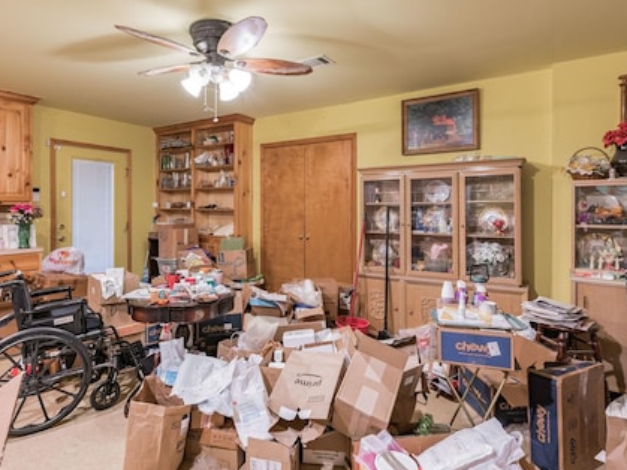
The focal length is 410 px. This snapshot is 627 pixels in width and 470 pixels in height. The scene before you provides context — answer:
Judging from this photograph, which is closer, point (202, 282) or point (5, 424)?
point (5, 424)

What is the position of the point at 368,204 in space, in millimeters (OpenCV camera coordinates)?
(559, -330, 4266)

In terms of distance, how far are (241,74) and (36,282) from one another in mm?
2872

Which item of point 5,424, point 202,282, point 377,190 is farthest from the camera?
point 377,190

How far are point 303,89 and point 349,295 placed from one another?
6.96ft

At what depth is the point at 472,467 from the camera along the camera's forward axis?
1.68 meters

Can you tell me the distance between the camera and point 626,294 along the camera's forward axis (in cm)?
293

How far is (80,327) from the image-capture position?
2.73m

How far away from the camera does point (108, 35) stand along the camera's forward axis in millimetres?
2556

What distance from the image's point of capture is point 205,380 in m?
2.27

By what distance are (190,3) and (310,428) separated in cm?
234

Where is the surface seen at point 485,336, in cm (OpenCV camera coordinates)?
(79, 46, 199)

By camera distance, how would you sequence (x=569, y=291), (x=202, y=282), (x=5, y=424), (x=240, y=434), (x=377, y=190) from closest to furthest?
(x=5, y=424) → (x=240, y=434) → (x=202, y=282) → (x=569, y=291) → (x=377, y=190)

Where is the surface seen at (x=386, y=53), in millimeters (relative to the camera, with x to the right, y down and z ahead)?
(540, -1364, 3014)

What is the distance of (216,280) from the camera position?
2.96 metres

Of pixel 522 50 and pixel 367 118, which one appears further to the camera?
pixel 367 118

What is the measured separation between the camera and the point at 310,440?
2097mm

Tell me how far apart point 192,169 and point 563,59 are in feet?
13.5

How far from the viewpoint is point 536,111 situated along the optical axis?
11.6 feet

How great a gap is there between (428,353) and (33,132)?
176 inches

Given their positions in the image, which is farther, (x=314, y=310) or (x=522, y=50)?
(x=314, y=310)

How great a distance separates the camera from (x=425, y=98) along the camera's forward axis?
13.1 ft

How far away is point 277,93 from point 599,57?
267 centimetres
